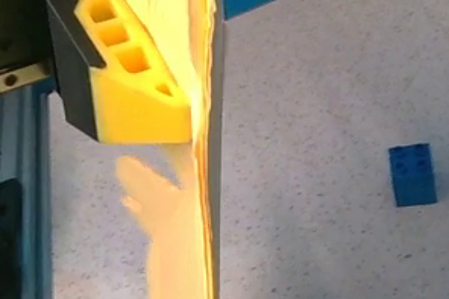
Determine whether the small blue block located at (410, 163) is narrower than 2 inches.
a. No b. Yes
b.
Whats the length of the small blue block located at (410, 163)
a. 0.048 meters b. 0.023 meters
a.
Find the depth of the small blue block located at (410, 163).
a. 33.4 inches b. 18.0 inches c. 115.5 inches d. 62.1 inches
b.
